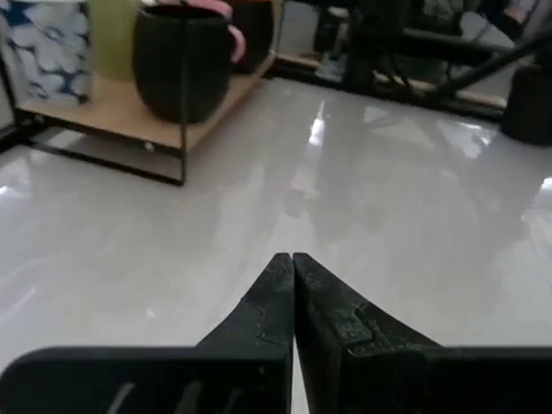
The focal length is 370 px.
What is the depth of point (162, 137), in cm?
38.2
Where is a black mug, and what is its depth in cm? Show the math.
Location: (212, 39)
Endpoints: (133, 60), (231, 67)
Apparent size = √((231 − 133)² + (67 − 60)²) = 98 px
Real size ≈ 10.1 cm
Distance from the camera = focal length × real size / apparent size = 370 × 10.1 / 98 = 38.1 cm
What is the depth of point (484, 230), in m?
0.397
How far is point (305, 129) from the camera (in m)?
0.549
